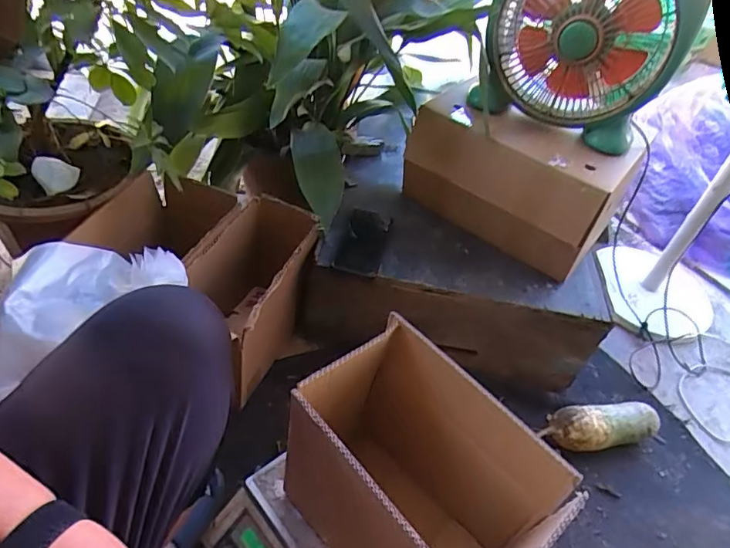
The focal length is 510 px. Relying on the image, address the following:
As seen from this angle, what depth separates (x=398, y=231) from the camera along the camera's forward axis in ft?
3.244

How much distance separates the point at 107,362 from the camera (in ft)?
1.253

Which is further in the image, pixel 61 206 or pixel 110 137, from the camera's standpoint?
pixel 110 137

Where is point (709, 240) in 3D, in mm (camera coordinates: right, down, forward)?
(903, -88, 1338)

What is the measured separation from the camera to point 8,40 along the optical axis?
662mm

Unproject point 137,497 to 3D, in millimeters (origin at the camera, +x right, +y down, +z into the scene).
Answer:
(-166, 164, 374)

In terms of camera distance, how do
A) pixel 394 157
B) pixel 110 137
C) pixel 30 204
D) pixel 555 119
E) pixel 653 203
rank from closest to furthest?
pixel 30 204, pixel 555 119, pixel 110 137, pixel 394 157, pixel 653 203

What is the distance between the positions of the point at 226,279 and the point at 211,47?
0.474 m

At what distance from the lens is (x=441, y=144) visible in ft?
3.085

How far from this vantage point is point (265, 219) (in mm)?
966

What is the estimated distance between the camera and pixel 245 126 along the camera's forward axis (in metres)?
1.021

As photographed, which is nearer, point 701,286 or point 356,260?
point 356,260

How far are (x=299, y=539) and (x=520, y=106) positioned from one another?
0.784m

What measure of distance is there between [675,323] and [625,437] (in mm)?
364

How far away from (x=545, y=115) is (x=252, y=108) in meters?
0.534

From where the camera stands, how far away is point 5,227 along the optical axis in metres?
0.843

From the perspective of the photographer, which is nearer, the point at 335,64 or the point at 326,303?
the point at 326,303

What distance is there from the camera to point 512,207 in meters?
0.901

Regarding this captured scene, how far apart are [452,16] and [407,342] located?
57.4 cm

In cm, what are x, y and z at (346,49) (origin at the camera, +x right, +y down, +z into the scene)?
(-3.5, -41.3, 94.1)

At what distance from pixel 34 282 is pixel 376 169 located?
0.774 meters

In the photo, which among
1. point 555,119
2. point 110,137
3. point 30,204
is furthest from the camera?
point 110,137

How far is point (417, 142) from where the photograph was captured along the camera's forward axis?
946 mm
